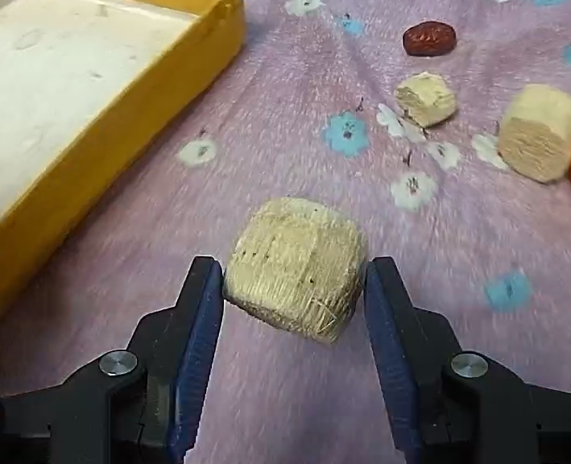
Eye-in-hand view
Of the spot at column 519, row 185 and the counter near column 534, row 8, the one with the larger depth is the counter near column 534, row 8.
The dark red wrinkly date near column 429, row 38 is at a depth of 9.6 in.
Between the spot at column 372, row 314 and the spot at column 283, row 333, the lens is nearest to the spot at column 372, row 314.
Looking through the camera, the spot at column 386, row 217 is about 7.9 in away.
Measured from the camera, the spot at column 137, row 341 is 3.6 in away.
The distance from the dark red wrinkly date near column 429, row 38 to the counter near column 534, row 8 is 3.7 in.
